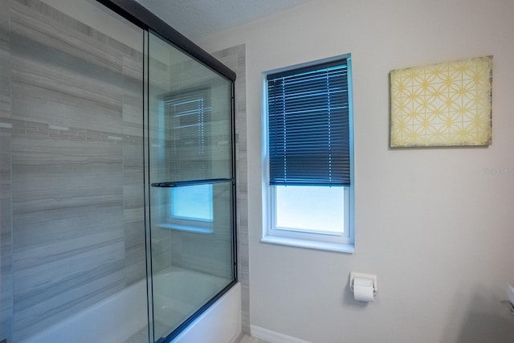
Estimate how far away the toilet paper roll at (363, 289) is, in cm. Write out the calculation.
Edge pixels: (363, 278), (364, 301)
True span ≈ 14.5 cm
Span in the image = √((364 - 363)² + (301 - 278)²) = 23 px
Focal length ≈ 210 px
Depth = focal length · true span / span in the image = 210 · 14.5 / 23 = 132.4 cm
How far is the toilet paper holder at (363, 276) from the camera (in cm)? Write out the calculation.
Edge pixels: (348, 280), (377, 285)
True span ≈ 19.0 cm
Span in the image = √((377 - 348)² + (285 - 280)²) = 29 px
Depth = focal length · true span / span in the image = 210 · 19.0 / 29 = 137.6 cm
